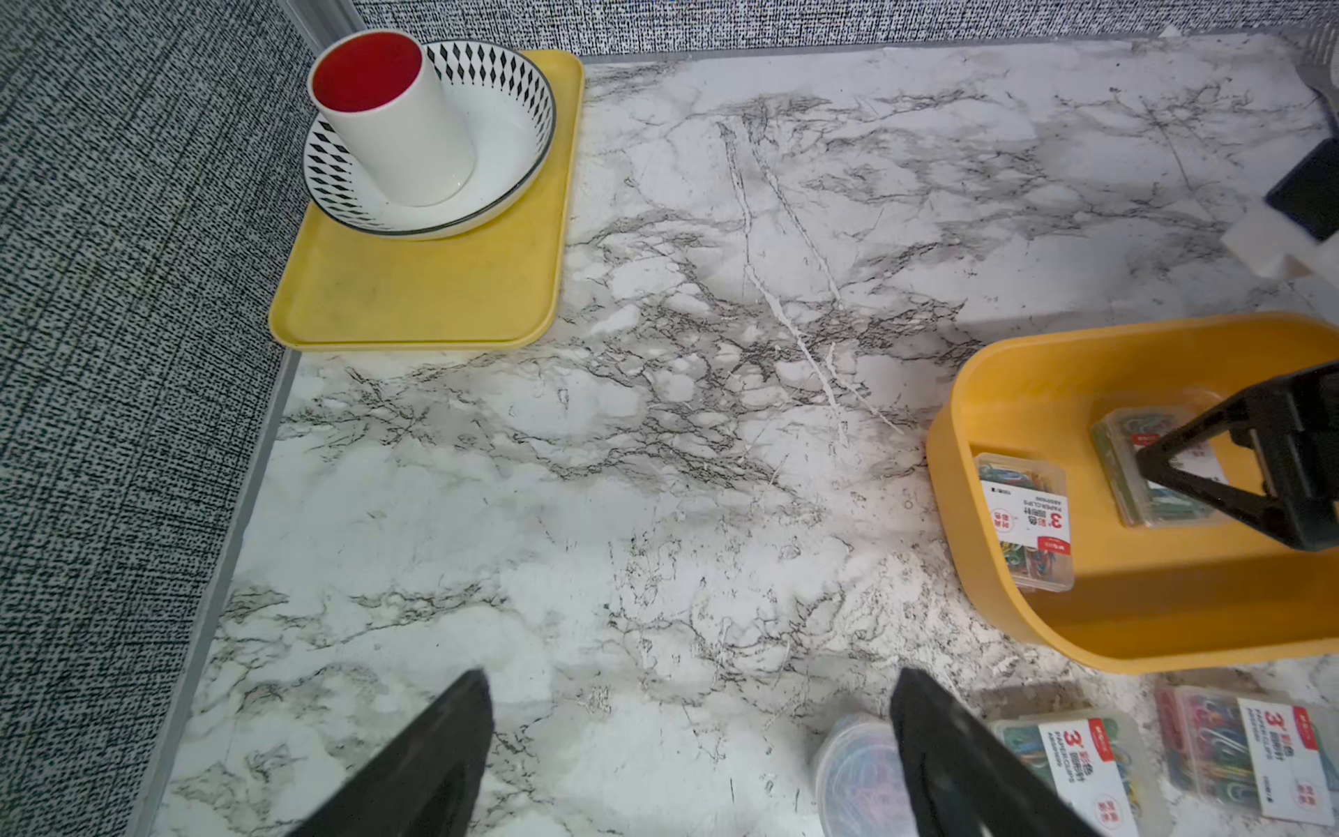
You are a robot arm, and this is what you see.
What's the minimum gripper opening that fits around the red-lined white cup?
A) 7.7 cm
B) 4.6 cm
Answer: A) 7.7 cm
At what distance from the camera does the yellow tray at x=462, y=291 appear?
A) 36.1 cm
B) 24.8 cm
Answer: A) 36.1 cm
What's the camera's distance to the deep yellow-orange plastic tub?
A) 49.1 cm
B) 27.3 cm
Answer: B) 27.3 cm
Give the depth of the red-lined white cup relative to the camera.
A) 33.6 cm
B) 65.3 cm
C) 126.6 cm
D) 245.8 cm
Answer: A) 33.6 cm
